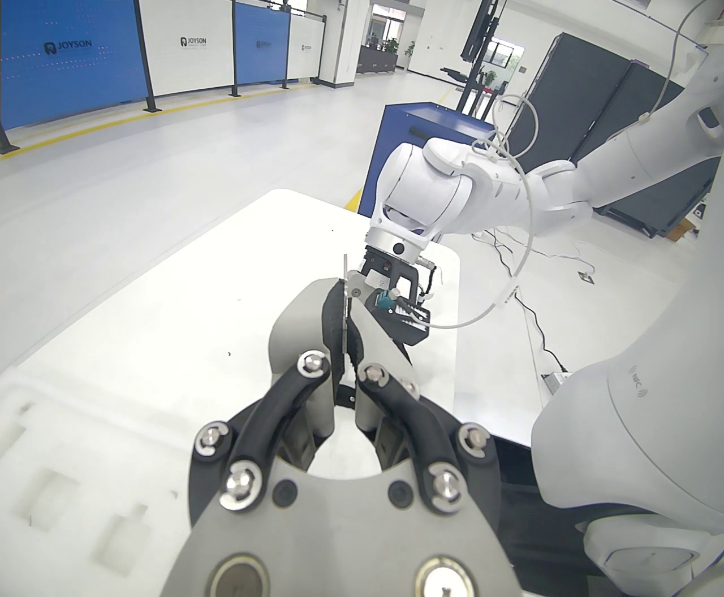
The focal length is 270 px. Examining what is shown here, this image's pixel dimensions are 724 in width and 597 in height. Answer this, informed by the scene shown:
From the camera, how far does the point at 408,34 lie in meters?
5.434

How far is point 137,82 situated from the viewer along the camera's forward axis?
2478mm

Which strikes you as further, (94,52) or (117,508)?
(94,52)

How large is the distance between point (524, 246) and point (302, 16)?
16.020 ft

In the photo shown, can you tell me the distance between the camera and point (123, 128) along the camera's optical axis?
2.338 m

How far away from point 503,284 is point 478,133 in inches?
43.49

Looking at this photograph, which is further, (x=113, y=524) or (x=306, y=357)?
(x=113, y=524)

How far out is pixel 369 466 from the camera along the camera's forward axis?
1.133 ft

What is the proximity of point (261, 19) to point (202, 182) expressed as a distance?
11.026ft

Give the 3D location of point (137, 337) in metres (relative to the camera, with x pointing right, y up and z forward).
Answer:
(-0.320, -0.052, 0.403)

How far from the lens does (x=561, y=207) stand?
341 millimetres

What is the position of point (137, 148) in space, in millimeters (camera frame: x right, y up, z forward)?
(-1716, 1265, 2109)

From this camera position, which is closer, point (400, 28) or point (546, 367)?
point (546, 367)

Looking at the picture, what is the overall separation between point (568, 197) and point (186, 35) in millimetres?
4178

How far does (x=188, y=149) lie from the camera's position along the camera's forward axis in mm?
2273

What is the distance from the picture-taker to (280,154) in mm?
2556

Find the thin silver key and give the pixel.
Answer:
(345, 278)

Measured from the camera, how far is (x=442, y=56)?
17.773 ft
